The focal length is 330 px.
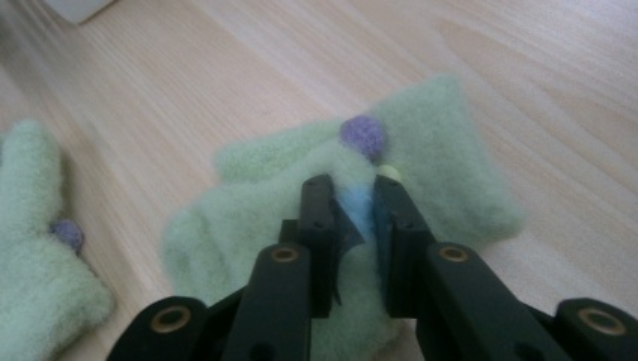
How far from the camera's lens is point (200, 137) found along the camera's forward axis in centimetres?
14.0

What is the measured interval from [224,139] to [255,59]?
42 mm

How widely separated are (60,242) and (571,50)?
21.1cm

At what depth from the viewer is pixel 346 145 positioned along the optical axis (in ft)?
0.326

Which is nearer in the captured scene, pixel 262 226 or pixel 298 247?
pixel 298 247

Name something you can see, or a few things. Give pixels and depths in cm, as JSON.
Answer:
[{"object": "purple pompom", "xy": [363, 134], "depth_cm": 9.7}]

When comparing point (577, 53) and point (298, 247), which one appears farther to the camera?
point (577, 53)

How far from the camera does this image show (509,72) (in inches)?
5.22

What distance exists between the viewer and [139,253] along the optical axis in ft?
0.410

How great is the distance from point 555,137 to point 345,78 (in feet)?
0.276

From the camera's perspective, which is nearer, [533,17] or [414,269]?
[414,269]

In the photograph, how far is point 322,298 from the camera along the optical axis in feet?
0.244

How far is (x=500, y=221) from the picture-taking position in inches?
3.50

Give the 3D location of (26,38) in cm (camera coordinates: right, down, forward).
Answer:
(-15.9, -7.7, 17.7)

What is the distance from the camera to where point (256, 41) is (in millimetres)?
156

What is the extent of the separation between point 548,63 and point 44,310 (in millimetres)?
204

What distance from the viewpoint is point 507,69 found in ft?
0.437

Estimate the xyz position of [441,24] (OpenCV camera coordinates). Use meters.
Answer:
(0.055, -0.070, 0.145)
